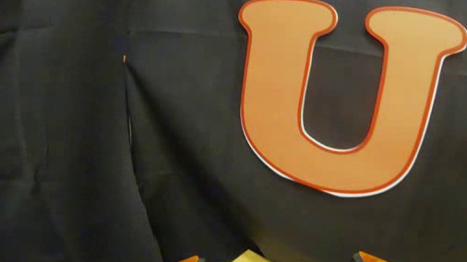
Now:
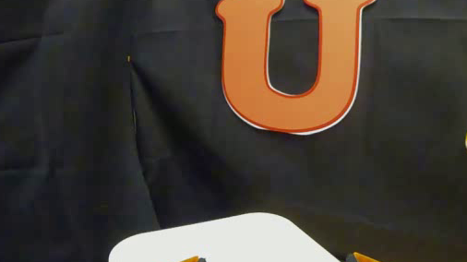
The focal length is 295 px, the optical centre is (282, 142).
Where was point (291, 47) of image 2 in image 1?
[338, 87]
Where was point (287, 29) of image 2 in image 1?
[335, 62]
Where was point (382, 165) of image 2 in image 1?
[420, 242]
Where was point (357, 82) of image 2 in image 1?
[418, 150]
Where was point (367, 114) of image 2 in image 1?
[419, 188]
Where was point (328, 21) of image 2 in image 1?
[395, 64]
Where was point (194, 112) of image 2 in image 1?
[203, 140]
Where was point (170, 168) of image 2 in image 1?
[170, 190]
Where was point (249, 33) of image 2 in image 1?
[284, 57]
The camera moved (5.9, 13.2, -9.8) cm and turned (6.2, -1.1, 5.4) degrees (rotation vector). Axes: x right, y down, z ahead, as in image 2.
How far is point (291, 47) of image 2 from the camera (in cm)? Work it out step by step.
Match in image 1: (338, 87)
Lens distortion: too large to triangulate
Depth by eye ≈ 46.6 cm
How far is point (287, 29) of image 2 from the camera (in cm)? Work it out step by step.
Match in image 1: (335, 62)
Lens distortion: too large to triangulate
Depth by eye ≈ 46.4 cm
